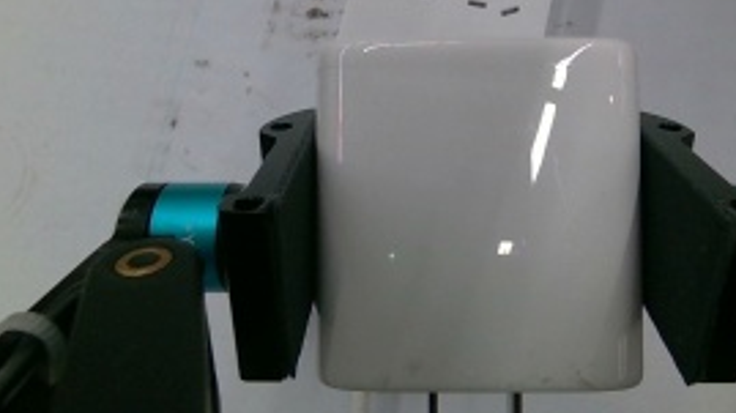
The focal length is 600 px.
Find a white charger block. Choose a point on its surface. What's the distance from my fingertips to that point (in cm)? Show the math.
Where the fingertips would meet: at (469, 158), depth ≈ 11.2 cm
White charger block: at (482, 277), depth ≈ 7.3 cm
Ahead = object depth - fingertip depth = 7.3 - 11.2 = -3.9 cm
Right of the fingertips ≈ -0.2 cm
Down from the fingertips ≈ 1.4 cm
Distance = sqrt(ahead^2 + right^2 + down^2) = sqrt((-3.9)^2 + (-0.2)^2 + 1.4^2) = 4.1 cm
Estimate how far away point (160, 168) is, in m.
0.279
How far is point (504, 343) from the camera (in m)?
0.073
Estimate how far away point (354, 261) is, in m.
0.074
